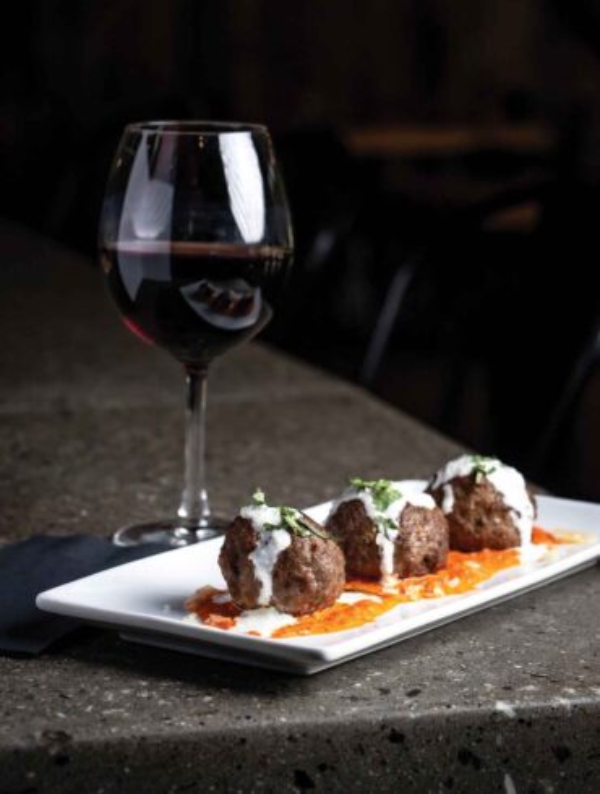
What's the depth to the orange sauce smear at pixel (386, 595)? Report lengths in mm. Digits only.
1153
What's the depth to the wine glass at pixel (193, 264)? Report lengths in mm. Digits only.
1318
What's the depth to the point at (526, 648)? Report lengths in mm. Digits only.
1163
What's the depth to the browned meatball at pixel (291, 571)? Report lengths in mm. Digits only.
1109
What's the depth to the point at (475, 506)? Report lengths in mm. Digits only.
1224
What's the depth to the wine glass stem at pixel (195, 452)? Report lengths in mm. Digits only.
1316
